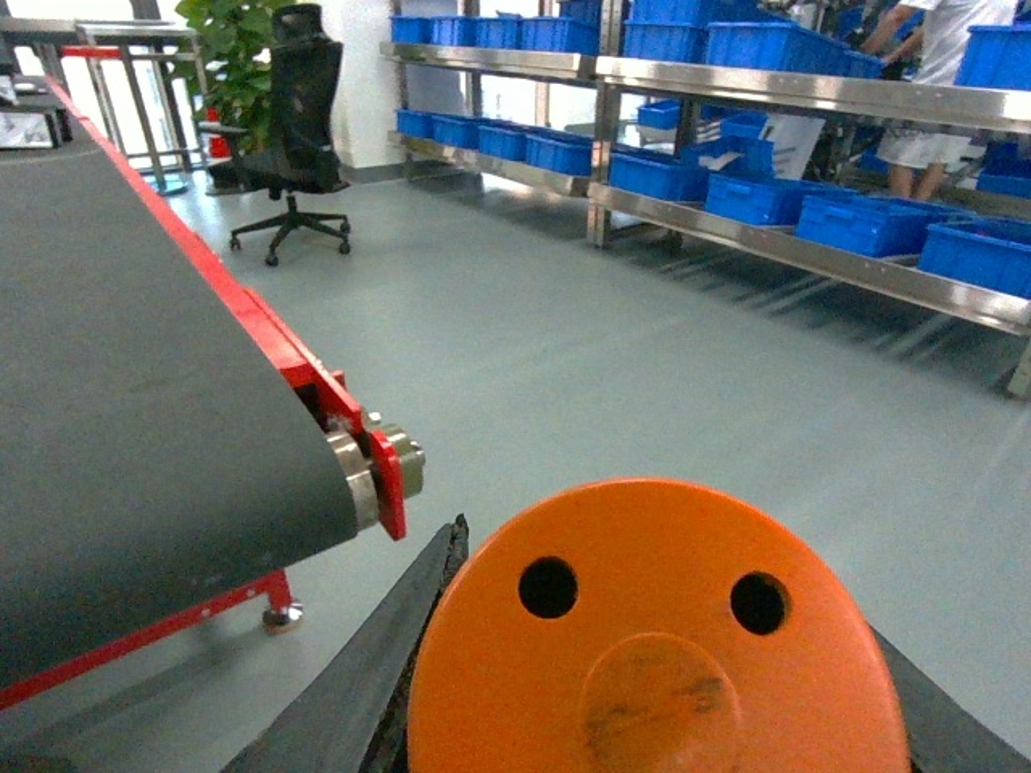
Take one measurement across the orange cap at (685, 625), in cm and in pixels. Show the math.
Real span ≈ 4.5 cm
Edge pixels: (429, 625), (867, 625)
Span in pixels = 867 − 429 = 438 px
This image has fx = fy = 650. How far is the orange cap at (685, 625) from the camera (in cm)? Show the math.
Depth = focal length × real span ÷ span in pixels = 650 × 4.5 ÷ 438 = 6.7 cm
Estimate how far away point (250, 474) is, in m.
0.473
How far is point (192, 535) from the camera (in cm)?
43.7
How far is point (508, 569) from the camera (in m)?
0.066
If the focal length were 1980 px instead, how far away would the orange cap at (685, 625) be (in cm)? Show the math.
Depth = focal length × real span ÷ span in pixels = 1980 × 4.5 ÷ 438 = 20.3 cm
